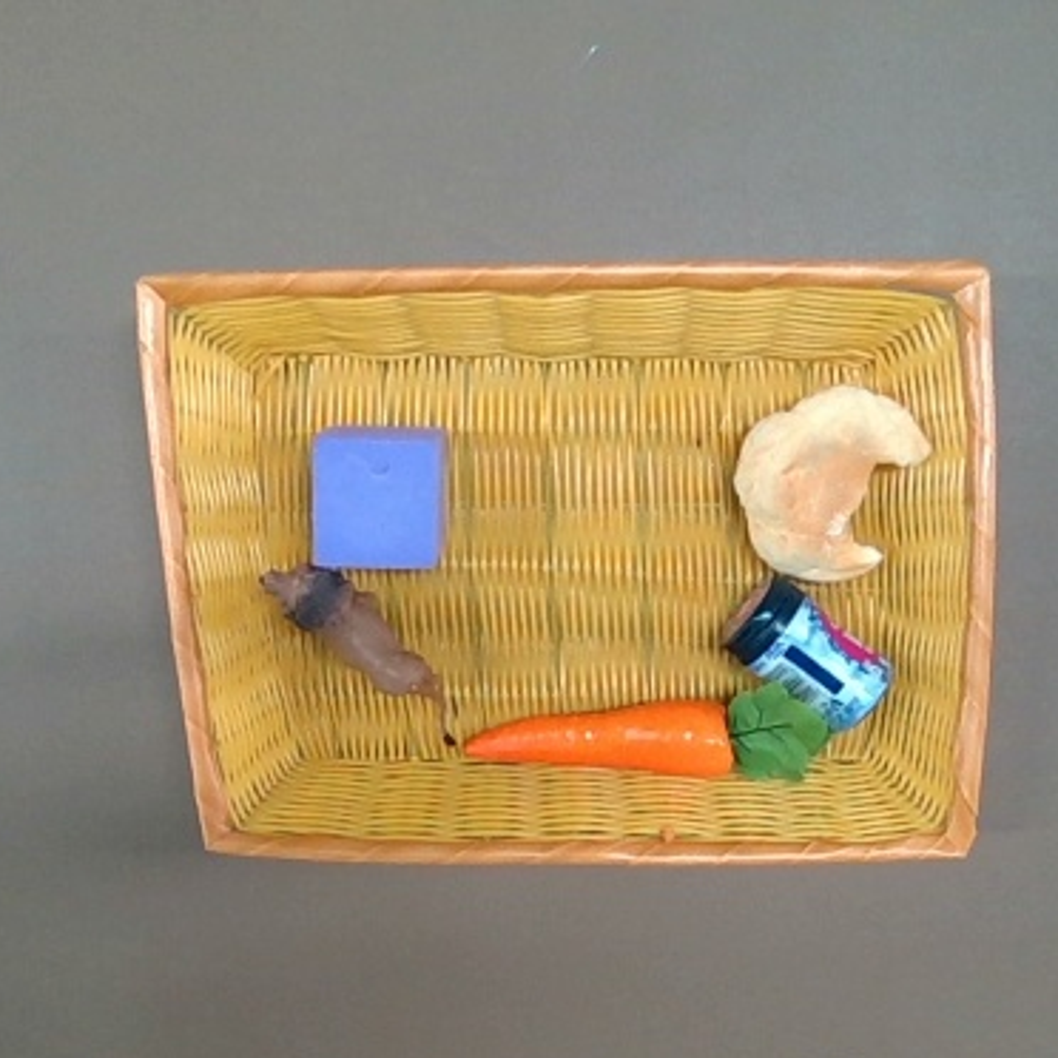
Test: the purple cube at pixel (379,476) width greater than 4.9cm?
a: Yes
b: No
a
Test: the yellow woven tray at pixel (592,391) width greater than 74cm?
a: No
b: Yes
a
